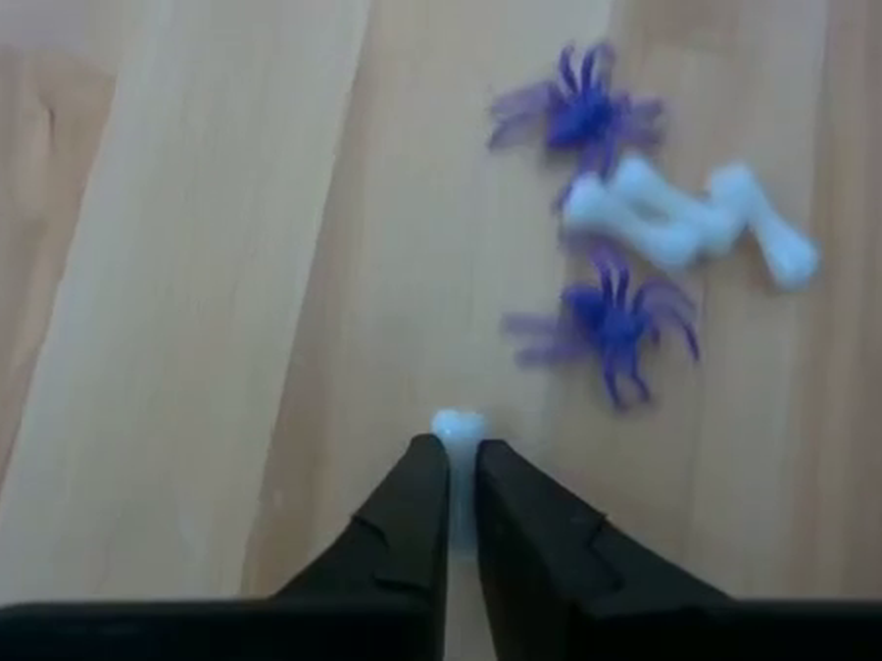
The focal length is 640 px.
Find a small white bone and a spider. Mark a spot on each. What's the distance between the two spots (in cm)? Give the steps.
Small white bone: at (792, 254), depth ≈ 11.3 cm
Spider: at (600, 124), depth ≈ 11.9 cm
Offset in the image plane ≈ 4.1 cm
Depth offset = 11.9 − 11.3 = 0.6 cm
Total distance = √(offset in the image plane² + depth offset²) = √(4.1² + 0.6²) = 4.1 cm
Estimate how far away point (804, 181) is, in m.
0.120
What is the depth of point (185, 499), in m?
0.109
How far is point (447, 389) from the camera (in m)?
0.113
